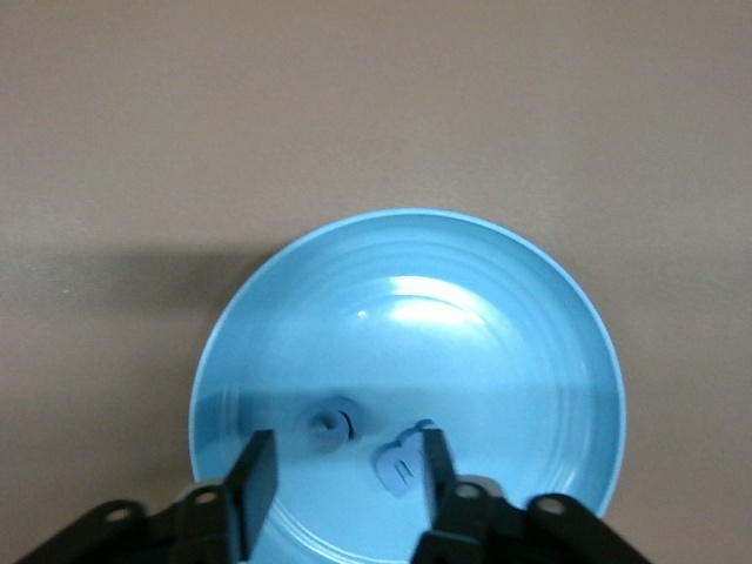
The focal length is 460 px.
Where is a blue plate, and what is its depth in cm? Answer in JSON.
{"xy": [414, 316], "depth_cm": 21.9}
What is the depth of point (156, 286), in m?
0.215
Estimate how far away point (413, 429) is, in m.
0.220
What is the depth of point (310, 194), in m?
0.218
